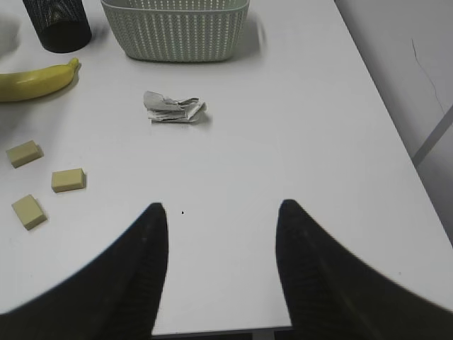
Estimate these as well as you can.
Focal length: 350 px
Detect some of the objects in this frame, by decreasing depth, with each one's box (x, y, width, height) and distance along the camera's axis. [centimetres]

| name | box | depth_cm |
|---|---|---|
| black mesh cup | [23, 0, 68, 53] | 50.1 |
| gray plastic basket | [101, 0, 148, 62] | 46.1 |
| yellow banana | [0, 58, 79, 45] | 44.1 |
| crumpled gray cloth | [144, 91, 63, 32] | 43.3 |
| beige wooden block | [6, 140, 36, 28] | 39.4 |
| beige wooden block | [52, 169, 34, 24] | 37.5 |
| beige wooden block | [12, 195, 35, 35] | 35.1 |

